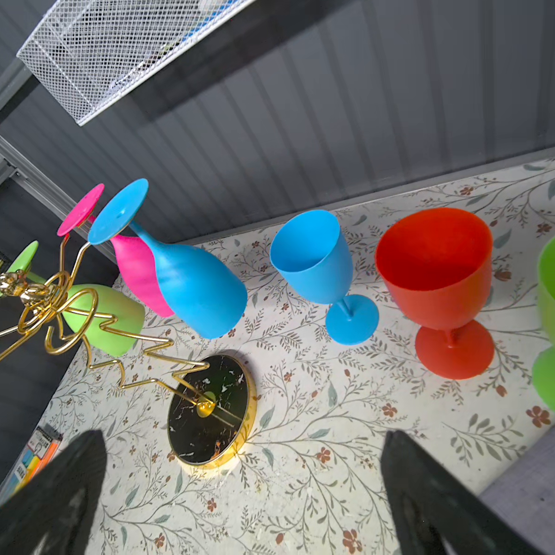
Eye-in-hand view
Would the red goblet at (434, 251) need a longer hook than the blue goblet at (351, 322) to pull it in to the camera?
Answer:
No.
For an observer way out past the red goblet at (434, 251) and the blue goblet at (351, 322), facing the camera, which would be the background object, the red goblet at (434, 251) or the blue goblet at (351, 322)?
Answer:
The red goblet.
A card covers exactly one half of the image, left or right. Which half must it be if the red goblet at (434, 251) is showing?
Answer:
Left.
